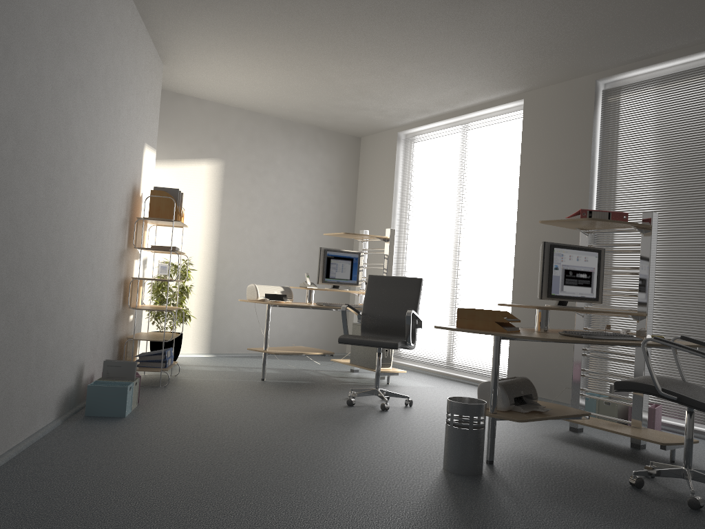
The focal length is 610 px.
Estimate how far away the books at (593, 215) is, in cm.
415.2
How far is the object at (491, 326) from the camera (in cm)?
360.4
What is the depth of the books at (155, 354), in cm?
529.4
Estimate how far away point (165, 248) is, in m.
5.41
